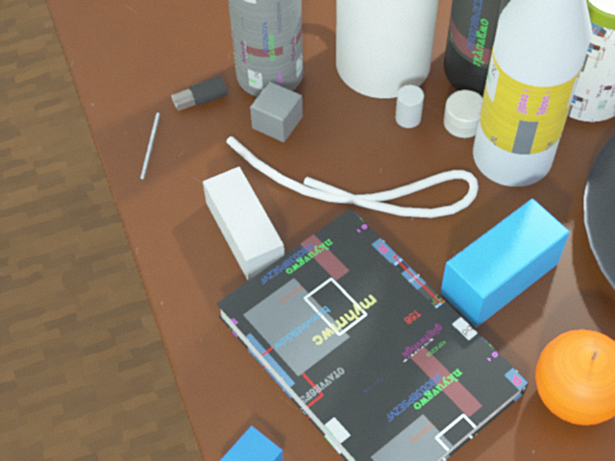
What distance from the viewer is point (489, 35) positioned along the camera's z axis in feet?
2.503

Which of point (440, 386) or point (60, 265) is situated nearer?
point (440, 386)

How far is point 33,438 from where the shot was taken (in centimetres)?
145.0

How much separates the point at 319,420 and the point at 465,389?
9.6cm

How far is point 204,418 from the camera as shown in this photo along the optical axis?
689mm

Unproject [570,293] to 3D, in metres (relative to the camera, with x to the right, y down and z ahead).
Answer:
(0.183, 0.044, 0.734)

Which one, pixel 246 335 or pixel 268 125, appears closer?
pixel 246 335

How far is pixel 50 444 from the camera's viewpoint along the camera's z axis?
1.445m

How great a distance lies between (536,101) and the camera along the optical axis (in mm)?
699

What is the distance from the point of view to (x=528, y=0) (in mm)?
651

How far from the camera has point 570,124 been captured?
2.669 feet

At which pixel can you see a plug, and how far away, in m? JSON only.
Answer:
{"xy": [200, 93], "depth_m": 0.820}

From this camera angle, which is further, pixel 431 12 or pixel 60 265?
pixel 60 265

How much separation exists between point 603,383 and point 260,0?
0.344m

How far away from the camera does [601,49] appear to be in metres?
0.741

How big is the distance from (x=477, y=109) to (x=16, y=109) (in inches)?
45.19

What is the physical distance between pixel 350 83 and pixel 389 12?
0.309 ft

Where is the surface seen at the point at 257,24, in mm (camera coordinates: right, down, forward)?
(-36, -148, 755)
